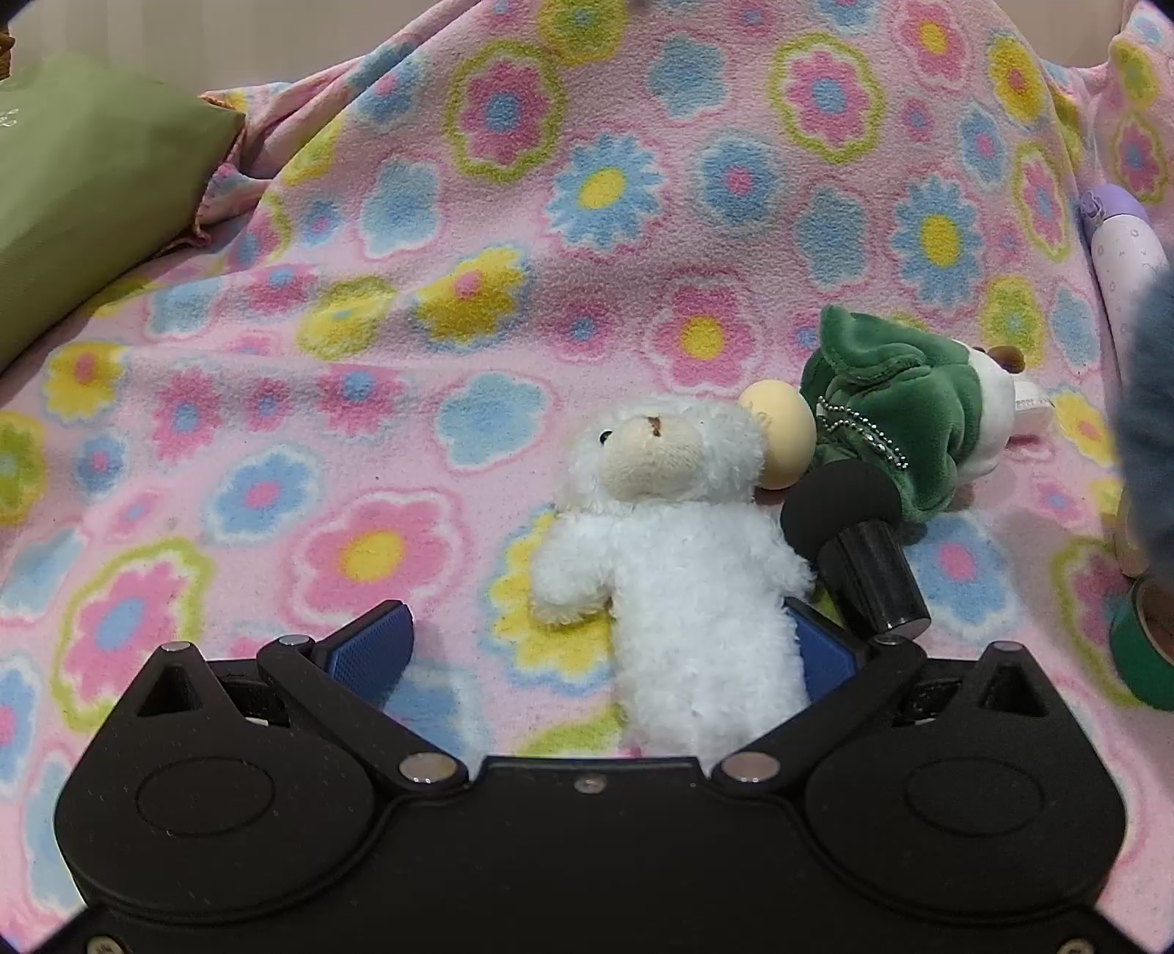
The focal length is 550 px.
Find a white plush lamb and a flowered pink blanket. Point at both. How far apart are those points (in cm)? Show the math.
White plush lamb: at (683, 566), depth ≈ 12.5 cm
Flowered pink blanket: at (294, 412), depth ≈ 21.3 cm
Gap across the image ≈ 15.9 cm
Depth gap = 21.3 - 12.5 = 8.8 cm
Distance = √(gap across the image² + depth gap²) = √(15.9² + 8.8²) = 18.2 cm
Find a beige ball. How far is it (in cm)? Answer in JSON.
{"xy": [782, 441], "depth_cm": 16.9}
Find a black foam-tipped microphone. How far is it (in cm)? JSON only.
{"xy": [859, 544], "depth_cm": 13.3}
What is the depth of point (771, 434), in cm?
17.0
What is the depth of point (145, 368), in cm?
19.6
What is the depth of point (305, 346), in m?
0.24
